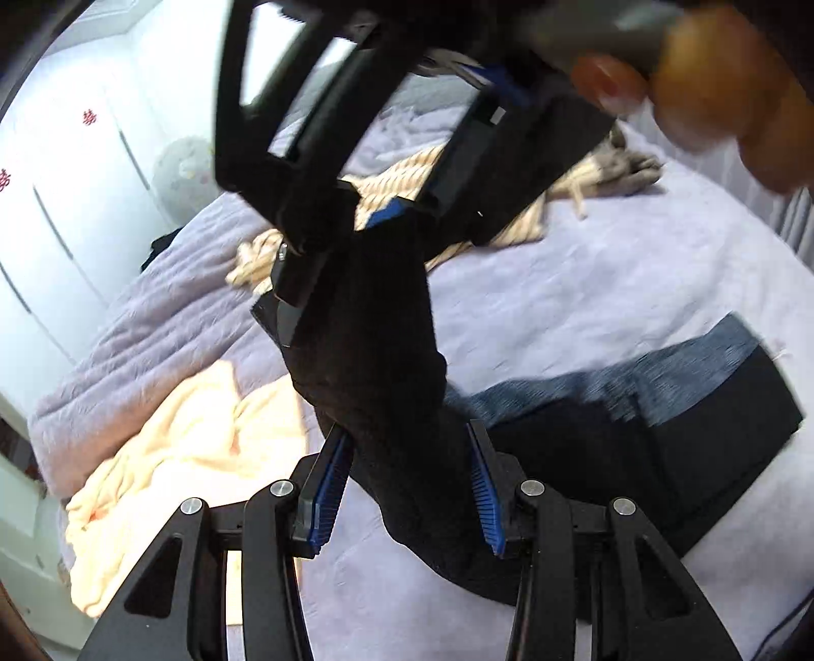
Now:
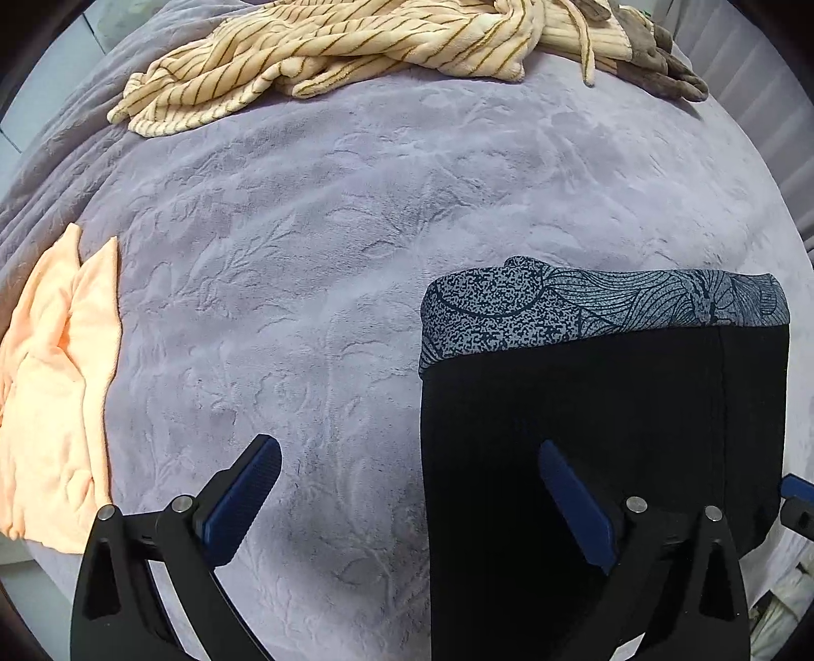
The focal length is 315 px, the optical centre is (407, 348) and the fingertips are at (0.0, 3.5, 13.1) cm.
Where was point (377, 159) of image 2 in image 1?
[482, 316]
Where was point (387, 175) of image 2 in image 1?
[490, 325]
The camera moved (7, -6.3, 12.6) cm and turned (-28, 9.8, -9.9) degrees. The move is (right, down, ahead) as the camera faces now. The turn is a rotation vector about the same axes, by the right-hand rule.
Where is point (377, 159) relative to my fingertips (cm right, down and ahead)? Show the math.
Same point in image 1: (482, 316)
Lens distortion: too large to triangulate
Estimated depth ≈ 18.8 cm
Right of the camera ≈ -2.1 cm
Down from the camera ≈ -13.0 cm
From the fingertips = (right, down, depth) − fingertips = (-2.1, -13.0, 18.8) − (0.0, 3.5, 13.1) = (-2.1, -16.5, 5.7) cm
If I closed now, would that point be between the fingertips? no
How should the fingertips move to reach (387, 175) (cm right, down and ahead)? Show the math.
Same point in image 1: (490, 325)
Lens distortion: too large to triangulate
Estimated depth ≈ 18.4 cm
Right of the camera ≈ -1.3 cm
Down from the camera ≈ -11.4 cm
From the fingertips = (right, down, depth) − fingertips = (-1.3, -11.4, 18.4) − (0.0, 3.5, 13.1) = (-1.3, -14.9, 5.3) cm
If I closed now, would that point be between the fingertips? no
